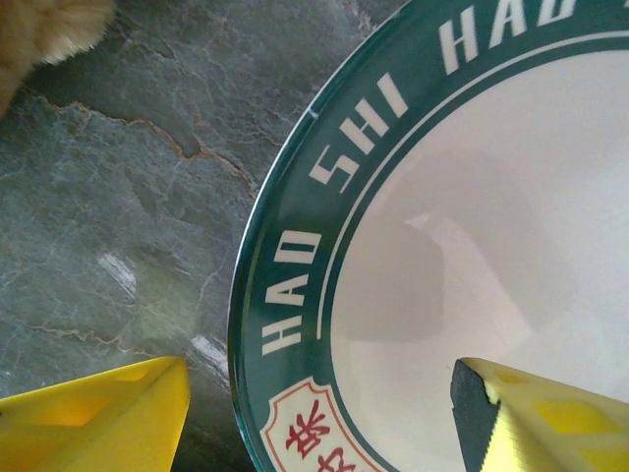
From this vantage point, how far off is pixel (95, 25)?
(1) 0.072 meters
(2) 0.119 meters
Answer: (1) 0.072 meters
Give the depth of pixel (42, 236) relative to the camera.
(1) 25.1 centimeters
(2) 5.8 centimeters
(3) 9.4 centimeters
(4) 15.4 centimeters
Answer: (3) 9.4 centimeters
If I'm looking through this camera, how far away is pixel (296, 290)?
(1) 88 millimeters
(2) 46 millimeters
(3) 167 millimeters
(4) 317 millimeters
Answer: (1) 88 millimeters
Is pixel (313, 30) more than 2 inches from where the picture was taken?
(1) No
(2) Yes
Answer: (2) Yes
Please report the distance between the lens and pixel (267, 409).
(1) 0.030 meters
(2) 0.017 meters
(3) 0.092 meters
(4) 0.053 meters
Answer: (3) 0.092 meters
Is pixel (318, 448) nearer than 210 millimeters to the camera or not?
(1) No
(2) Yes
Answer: (2) Yes
